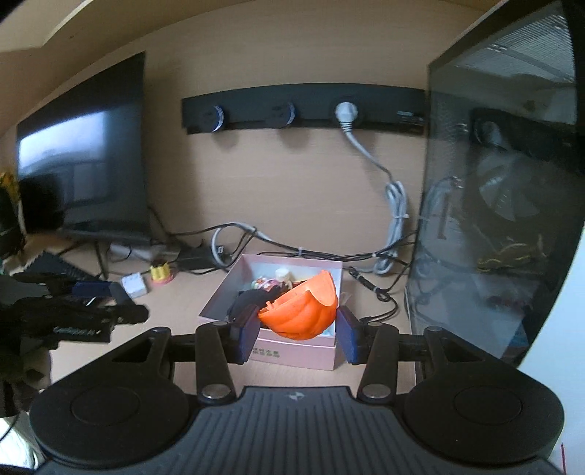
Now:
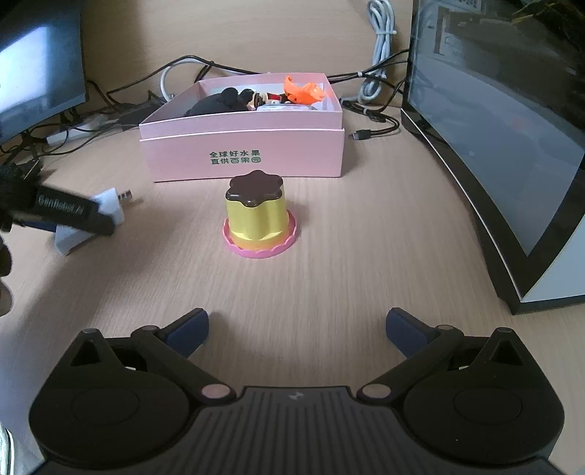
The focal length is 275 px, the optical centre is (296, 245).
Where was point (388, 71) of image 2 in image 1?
[399, 250]
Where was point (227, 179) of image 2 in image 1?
[256, 362]
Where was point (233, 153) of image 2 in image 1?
[261, 350]
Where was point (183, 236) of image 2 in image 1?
hidden
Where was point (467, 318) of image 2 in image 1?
out of view
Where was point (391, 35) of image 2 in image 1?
[404, 219]
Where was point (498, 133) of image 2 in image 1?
hidden
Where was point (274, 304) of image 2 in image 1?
hidden
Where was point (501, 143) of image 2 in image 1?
hidden
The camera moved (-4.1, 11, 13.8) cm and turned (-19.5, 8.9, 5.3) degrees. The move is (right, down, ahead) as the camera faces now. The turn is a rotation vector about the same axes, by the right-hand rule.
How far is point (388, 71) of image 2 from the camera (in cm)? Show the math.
Match in image 1: (399, 250)
Lens distortion: too large to triangulate
Estimated depth: about 38.3 cm
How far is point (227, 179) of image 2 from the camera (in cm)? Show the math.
Match in image 1: (256, 362)
Lens distortion: too large to triangulate
Estimated depth: about 25.9 cm
